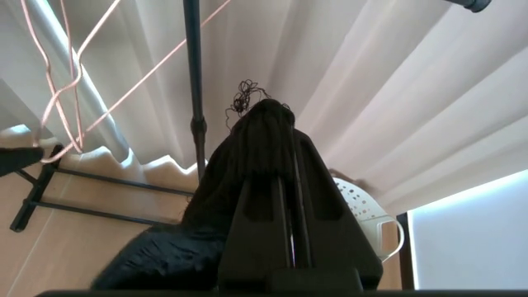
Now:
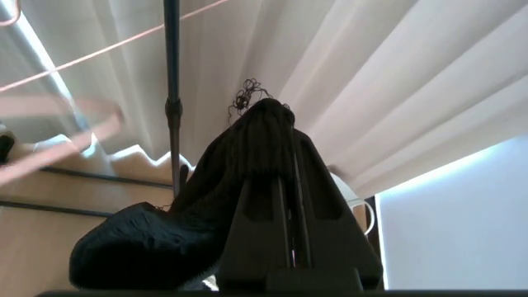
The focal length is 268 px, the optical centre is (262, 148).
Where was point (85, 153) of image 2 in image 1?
[123, 164]
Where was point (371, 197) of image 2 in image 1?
[403, 214]
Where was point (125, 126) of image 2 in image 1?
[157, 138]
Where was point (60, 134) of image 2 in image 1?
[102, 146]
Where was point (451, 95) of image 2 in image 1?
[487, 110]
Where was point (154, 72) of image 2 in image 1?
[184, 89]
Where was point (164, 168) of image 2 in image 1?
[193, 177]
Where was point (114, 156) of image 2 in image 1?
[147, 166]
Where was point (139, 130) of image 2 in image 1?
[170, 142]
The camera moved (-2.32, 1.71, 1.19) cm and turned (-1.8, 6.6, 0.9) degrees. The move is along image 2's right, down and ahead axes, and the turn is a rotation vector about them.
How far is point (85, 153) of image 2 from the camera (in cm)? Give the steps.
Match in image 1: (123, 164)
Lens distortion: small
Without the rotation = (123, 164) rotated by (1.8, -6.6, -0.9) degrees = (82, 159)
Disparity in y = 159 - 153 = 6 px, too small to triangulate
Depth: about 121.8 cm
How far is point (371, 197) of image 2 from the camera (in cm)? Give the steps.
Match in image 1: (403, 214)
Lens distortion: small
Without the rotation = (403, 214) rotated by (1.8, -6.6, -0.9) degrees = (366, 200)
Disparity in x = 366 - 371 = -5 px, too small to triangulate
Depth: about 149.0 cm
